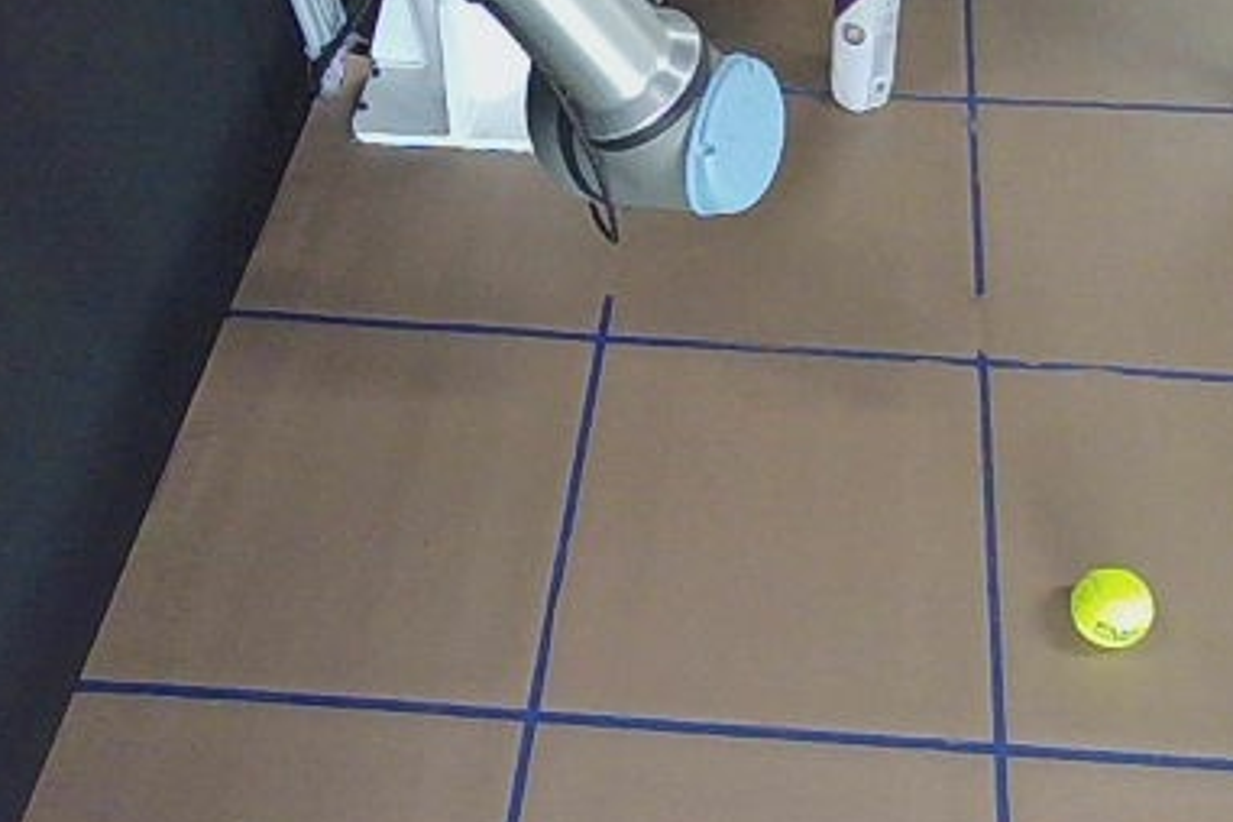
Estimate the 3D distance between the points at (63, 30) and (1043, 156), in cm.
101.7
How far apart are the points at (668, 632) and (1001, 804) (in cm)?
31.7
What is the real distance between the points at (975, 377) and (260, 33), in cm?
97.2
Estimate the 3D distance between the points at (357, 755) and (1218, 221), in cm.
104.7
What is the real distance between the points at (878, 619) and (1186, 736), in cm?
27.5
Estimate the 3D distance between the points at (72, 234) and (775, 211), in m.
0.706
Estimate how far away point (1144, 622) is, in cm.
103.2
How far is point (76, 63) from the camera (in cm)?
109.7
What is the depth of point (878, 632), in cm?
106.4
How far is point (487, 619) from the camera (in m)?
1.071
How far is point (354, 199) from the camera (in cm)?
136.2
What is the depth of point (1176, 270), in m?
1.306
